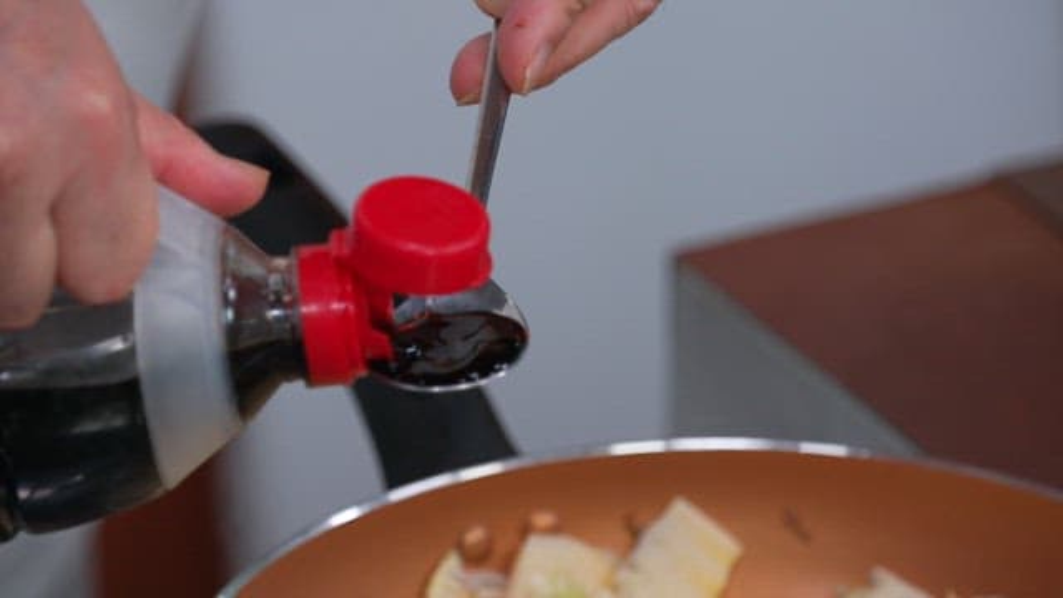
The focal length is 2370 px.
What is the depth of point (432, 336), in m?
0.575
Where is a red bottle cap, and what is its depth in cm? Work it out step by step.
Pixel: (384, 269)
Edges: (304, 351), (465, 191)
Apparent size = √((465 - 304)² + (351 - 191)²) = 227 px
Real size ≈ 5.2 cm
Distance = focal length · real size / apparent size = 2370 · 5.2 / 227 = 54.3 cm
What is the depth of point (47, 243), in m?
0.514
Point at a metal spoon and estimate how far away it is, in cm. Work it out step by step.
Pixel: (470, 314)
Edges: (444, 391), (497, 22)
Apparent size = √((497 - 444)² + (391 - 22)²) = 373 px
Real size ≈ 9.2 cm
Distance = focal length · real size / apparent size = 2370 · 9.2 / 373 = 58.5 cm
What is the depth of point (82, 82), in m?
0.514
